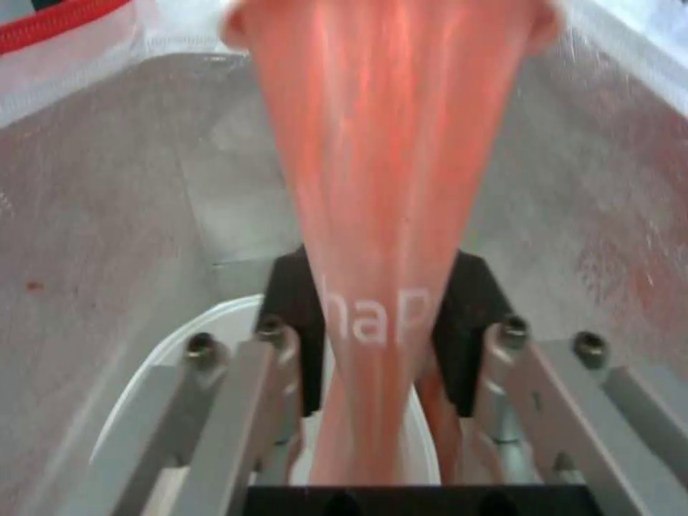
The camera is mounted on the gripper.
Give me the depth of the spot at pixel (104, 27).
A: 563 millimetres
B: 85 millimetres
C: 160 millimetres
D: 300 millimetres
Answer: C
